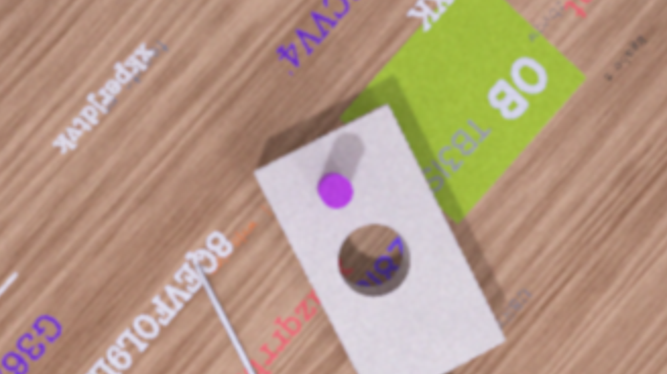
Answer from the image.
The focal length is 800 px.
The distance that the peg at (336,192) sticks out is 3.3 cm.
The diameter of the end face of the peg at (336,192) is 1.6 cm.
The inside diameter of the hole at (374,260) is 3.8 cm.
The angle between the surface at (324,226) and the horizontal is 0 deg.
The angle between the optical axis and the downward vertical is 5 deg.
